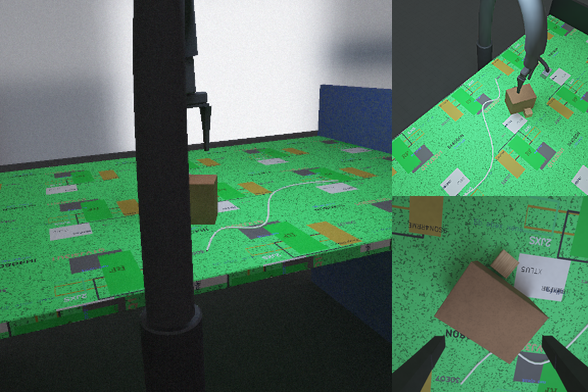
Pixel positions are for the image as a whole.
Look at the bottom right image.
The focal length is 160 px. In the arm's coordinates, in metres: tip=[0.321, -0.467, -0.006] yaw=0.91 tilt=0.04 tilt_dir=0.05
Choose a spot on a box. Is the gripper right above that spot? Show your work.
Box: at (491, 312)
Spot straight below the gripper: (492, 315)
Gap right in the image ≈ -0.001 m
Gap up in the image ≈ 0.004 m
Image right, in the arm's axes = (cos(yaw), sin(yaw)) = (cos(0.91), sin(0.91)) = (0.614, 0.790)
Image up, in the arm's axes = (-sin(yaw), cos(yaw)) = (-0.790, 0.614)
Move = gap right · image right + gap up · image up = -0.001 · (0.614, 0.790) + 0.004 · (-0.790, 0.614) = (-0.004, 0.002) m
New position = tip + move = (0.321, -0.467) + (-0.004, 0.002) = (0.317, -0.465) m
Length of the move = √((-0.004)² + 0.002²) = 0.004 m
Lined up (within 0.02 m)? 0.004 < 0.02, so yes
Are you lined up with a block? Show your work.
Block: at (504, 263)
Spot straight below the gripper: (492, 315)
Gap right in the image ≈ 0.020 m
Gap up in the image ≈ 0.059 m
Image right, in the arm's axes = (cos(yaw), sin(yaw)) = (cos(0.91), sin(0.91)) = (0.614, 0.790)
Image up, in the arm's axes = (-sin(yaw), cos(yaw)) = (-0.790, 0.614)
Move = gap right · image right + gap up · image up = 0.020 · (0.614, 0.790) + 0.059 · (-0.790, 0.614) = (-0.034, 0.052) m
New position = tip + move = (0.321, -0.467) + (-0.034, 0.052) = (0.287, -0.415) m
Length of the move = √((-0.034)² + 0.052²) = 0.062 m
Lined up (within 0.02 m)? 0.062 ≥ 0.02, so no
